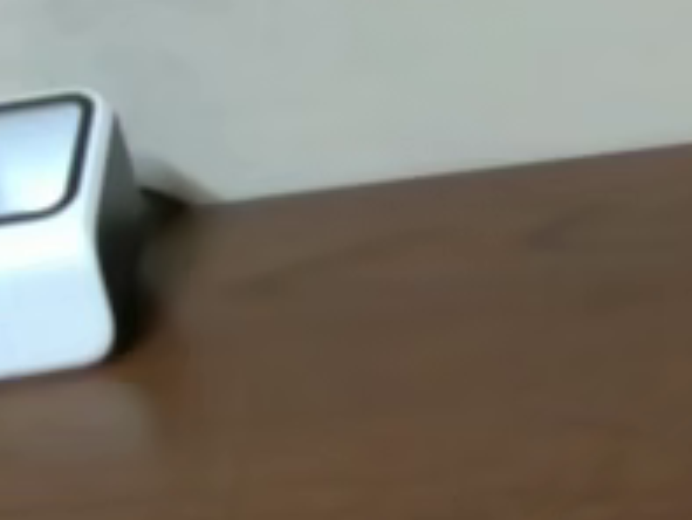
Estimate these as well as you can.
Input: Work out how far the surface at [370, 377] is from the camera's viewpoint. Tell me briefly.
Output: From where the picture was taken, the surface at [370, 377] is about 46.1 centimeters away.
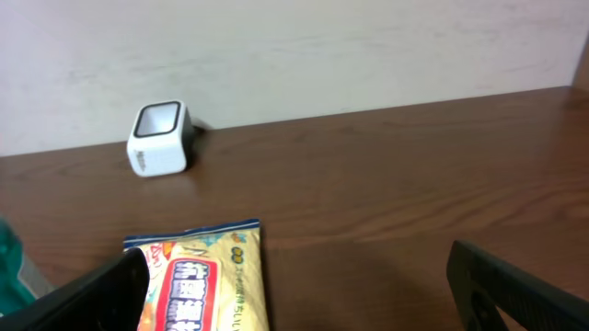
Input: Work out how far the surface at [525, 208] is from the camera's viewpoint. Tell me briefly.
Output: From where the picture was taken, the surface at [525, 208] is about 32.9 centimeters away.
